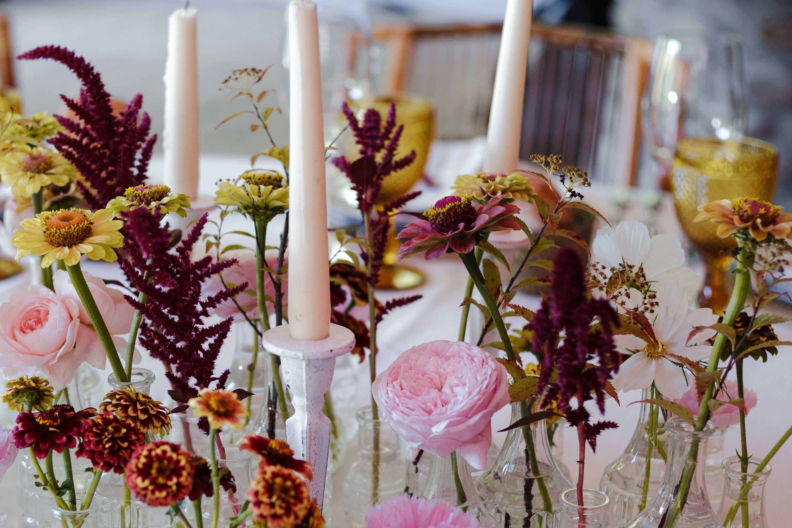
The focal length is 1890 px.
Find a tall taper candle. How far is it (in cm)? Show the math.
Location: (307, 181)
Edges: (304, 0), (309, 337)
Size in the image = sqrt((309 - 304)^2 + (337 - 0)^2) = 337 px
Actual size ≈ 18.1 cm
Distance = focal length * actual size / size in the image = 1890 * 18.1 / 337 = 101.5 cm
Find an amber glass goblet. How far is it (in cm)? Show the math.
Location: (405, 177)
Edges: (397, 289), (409, 94)
Size in the image = sqrt((409 - 397)^2 + (289 - 94)^2) = 195 px
Actual size ≈ 16.1 cm
Distance = focal length * actual size / size in the image = 1890 * 16.1 / 195 = 156.0 cm
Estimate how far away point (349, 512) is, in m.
1.215
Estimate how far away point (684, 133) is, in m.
1.648
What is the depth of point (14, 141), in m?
1.179
